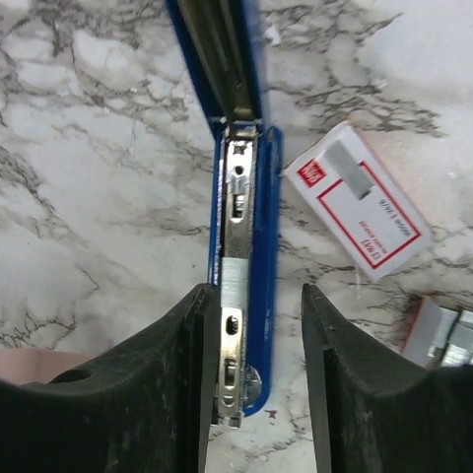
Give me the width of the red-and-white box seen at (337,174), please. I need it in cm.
It's about 3.6cm across.
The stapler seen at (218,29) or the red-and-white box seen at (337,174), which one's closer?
The stapler is closer.
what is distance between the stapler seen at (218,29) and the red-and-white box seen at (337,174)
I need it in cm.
Roughly 9.2cm.
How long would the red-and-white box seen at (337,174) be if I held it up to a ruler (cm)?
Roughly 6.7cm.
